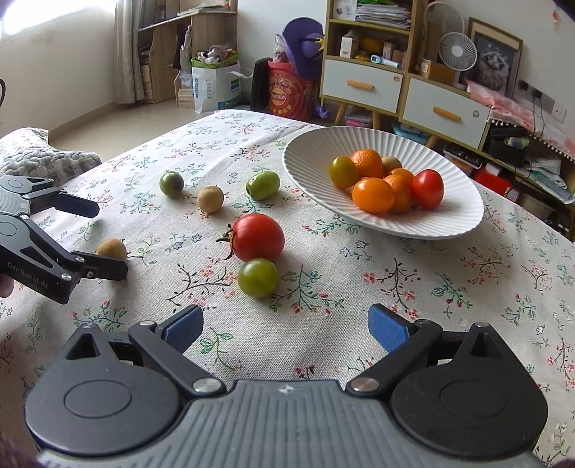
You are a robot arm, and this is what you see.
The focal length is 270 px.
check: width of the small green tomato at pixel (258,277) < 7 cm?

Yes

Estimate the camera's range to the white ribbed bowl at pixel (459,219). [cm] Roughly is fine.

Approximately 20 cm

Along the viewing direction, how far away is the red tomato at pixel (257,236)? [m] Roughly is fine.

Approximately 0.19 m

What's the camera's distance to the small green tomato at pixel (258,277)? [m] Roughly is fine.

Approximately 0.17 m

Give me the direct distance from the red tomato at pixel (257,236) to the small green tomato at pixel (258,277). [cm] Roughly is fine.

Approximately 3 cm

